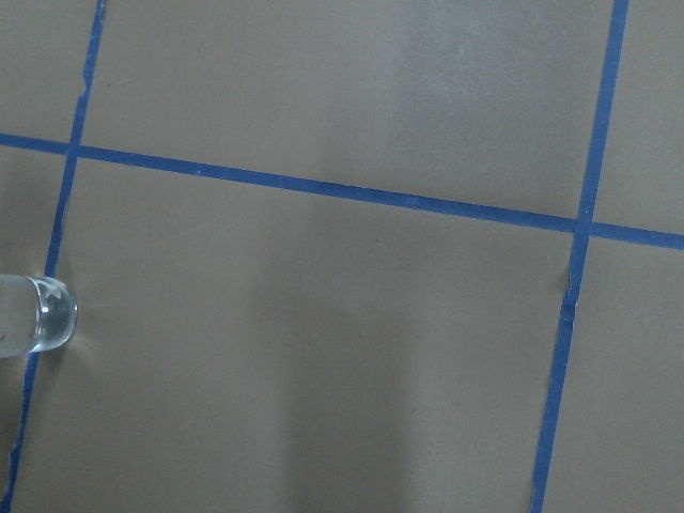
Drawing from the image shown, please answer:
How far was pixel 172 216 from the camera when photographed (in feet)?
1.284

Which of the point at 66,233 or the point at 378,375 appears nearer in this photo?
the point at 378,375

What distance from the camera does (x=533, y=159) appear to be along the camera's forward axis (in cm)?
35.1

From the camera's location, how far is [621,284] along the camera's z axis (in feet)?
1.111

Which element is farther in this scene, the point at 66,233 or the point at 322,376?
the point at 66,233

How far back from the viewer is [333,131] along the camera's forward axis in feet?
1.228

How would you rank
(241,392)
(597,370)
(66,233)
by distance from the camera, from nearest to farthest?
(597,370) < (241,392) < (66,233)

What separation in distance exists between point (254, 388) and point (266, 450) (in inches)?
1.84

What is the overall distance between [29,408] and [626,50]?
1.744 feet

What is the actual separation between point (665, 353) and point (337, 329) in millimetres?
225

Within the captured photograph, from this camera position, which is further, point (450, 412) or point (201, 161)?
point (201, 161)

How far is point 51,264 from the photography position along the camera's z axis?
1.332 ft

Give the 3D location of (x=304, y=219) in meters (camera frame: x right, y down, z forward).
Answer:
(-0.030, -0.027, 0.375)

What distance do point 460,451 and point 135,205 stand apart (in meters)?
0.311

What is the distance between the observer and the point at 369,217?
1.205 feet

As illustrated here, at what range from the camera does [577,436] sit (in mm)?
339

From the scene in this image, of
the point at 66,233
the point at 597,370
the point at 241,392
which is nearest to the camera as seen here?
the point at 597,370

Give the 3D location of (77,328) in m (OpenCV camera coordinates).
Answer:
(-0.215, 0.060, 0.400)

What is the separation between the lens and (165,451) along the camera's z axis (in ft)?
1.258

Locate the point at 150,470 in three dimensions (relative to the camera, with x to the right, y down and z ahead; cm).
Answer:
(-15.0, 16.8, 38.4)

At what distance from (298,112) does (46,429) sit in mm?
325

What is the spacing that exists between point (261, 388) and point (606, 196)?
28.4 cm

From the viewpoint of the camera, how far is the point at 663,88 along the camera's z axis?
0.339 m
